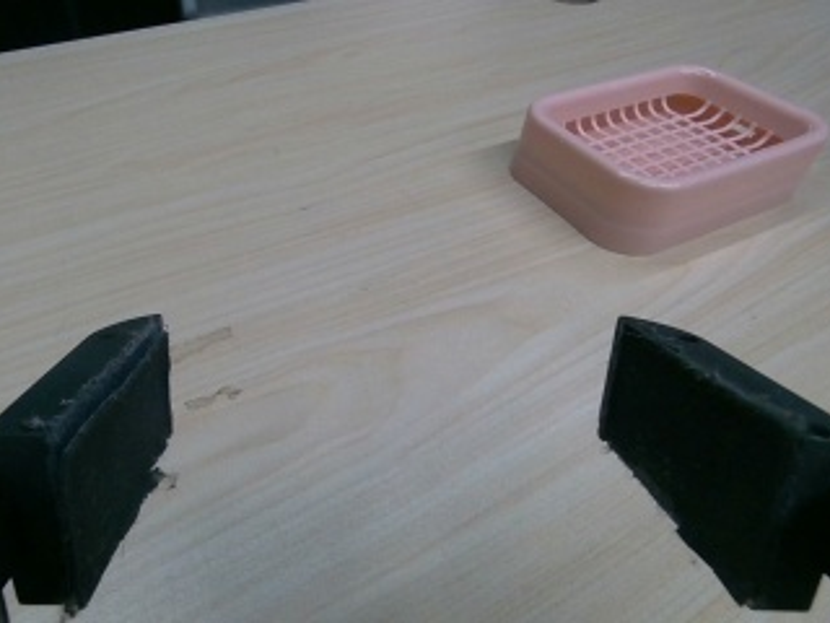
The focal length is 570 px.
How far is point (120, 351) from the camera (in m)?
0.08
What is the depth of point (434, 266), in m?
0.24
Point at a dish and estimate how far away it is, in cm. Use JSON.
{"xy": [673, 157], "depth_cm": 26.9}
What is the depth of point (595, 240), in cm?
24.7
